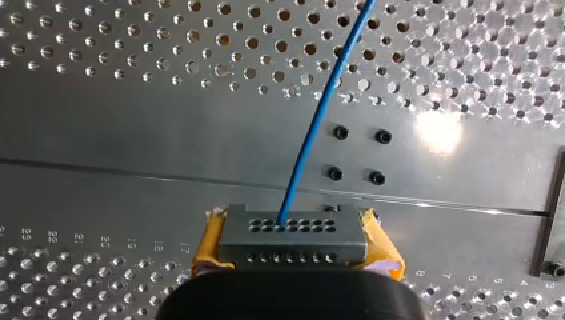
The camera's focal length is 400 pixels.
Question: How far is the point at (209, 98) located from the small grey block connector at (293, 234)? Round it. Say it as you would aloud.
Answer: Eight inches

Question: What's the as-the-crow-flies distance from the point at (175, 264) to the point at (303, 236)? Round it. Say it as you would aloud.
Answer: Nine inches

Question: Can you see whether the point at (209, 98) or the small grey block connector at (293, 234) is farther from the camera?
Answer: The point at (209, 98)

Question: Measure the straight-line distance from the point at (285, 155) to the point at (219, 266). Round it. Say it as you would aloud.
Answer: Seven inches

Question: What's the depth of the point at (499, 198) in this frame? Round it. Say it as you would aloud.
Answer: Twelve inches

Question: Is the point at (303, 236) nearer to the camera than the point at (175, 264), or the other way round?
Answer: The point at (303, 236)

